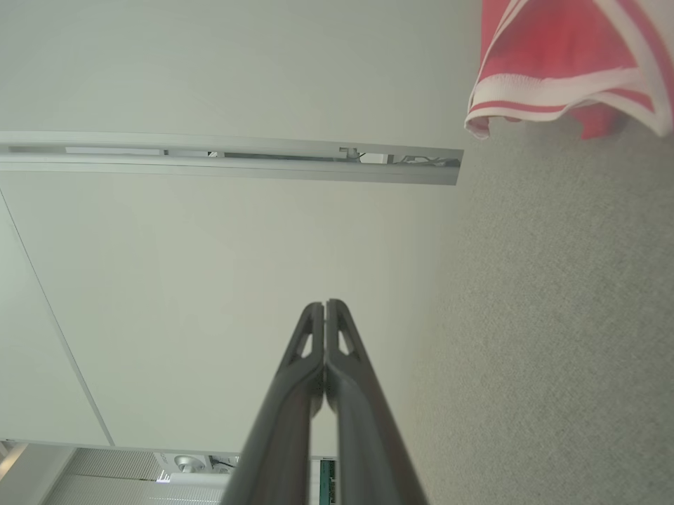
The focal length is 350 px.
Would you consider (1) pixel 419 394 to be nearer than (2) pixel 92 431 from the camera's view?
Yes

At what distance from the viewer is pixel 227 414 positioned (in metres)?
1.008

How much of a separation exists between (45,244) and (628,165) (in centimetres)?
96.7

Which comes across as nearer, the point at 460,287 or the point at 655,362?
the point at 655,362

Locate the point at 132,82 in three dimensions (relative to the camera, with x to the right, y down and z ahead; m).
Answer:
(-0.367, -0.305, 0.619)

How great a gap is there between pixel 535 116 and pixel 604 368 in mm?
140

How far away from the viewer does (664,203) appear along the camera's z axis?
0.154 meters

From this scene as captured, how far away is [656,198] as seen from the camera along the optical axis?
0.158 m

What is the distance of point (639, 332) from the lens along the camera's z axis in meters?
0.161

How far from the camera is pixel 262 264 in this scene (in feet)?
2.656

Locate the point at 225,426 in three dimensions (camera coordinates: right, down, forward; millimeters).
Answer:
(-352, 546, 1028)

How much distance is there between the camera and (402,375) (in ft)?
3.022

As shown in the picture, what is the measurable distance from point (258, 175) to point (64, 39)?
0.404 meters

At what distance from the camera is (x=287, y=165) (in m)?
0.706

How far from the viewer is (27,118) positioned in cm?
64.5

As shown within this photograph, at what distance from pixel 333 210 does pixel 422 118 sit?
246 mm

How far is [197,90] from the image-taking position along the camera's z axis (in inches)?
25.99

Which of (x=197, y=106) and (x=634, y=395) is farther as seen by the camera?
(x=197, y=106)

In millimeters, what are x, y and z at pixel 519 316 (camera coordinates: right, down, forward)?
(131, 47, 251)

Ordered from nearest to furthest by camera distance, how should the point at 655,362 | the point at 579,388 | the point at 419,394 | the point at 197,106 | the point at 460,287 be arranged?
the point at 655,362, the point at 579,388, the point at 460,287, the point at 419,394, the point at 197,106

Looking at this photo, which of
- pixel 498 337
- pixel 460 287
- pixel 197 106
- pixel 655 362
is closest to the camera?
pixel 655 362

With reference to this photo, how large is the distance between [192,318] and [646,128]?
0.894 m

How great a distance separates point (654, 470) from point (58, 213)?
0.940m
